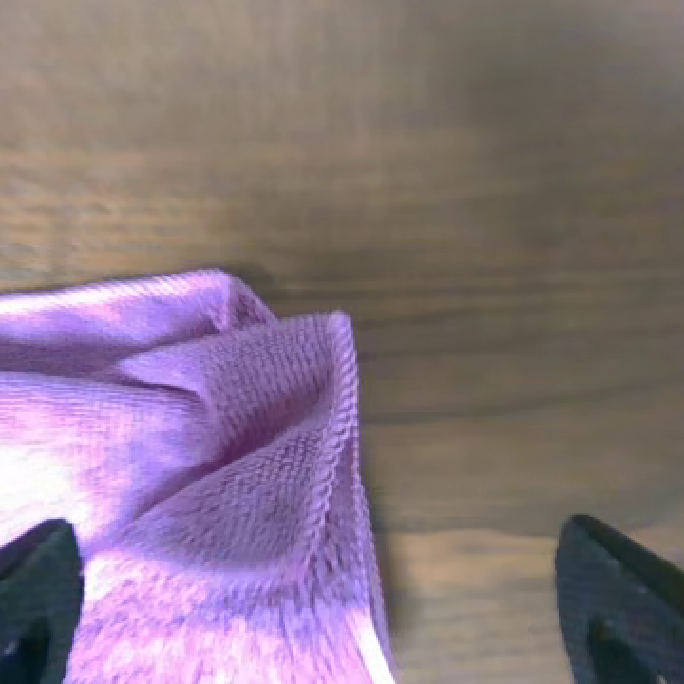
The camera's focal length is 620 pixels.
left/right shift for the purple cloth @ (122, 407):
Left 4.6 centimetres
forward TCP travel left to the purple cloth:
5.7 centimetres
